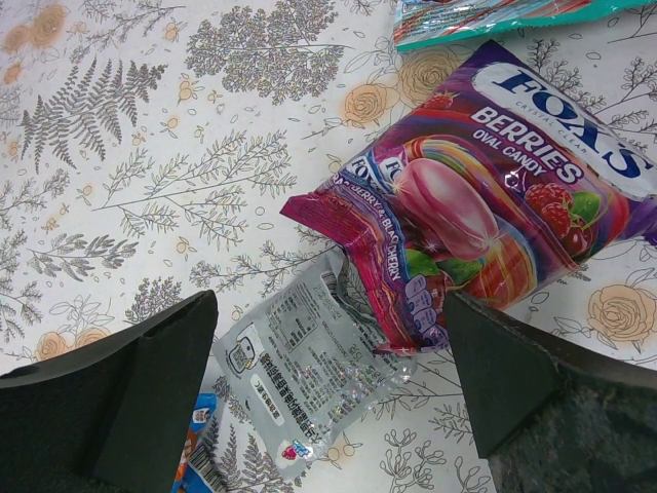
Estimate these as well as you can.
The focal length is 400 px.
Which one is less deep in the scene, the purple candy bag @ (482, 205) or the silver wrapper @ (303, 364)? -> the purple candy bag
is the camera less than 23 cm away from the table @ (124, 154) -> nope
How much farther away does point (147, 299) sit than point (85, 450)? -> 20.0 cm
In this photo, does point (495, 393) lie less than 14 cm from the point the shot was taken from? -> yep
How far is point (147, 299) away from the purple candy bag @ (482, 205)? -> 22.2 cm
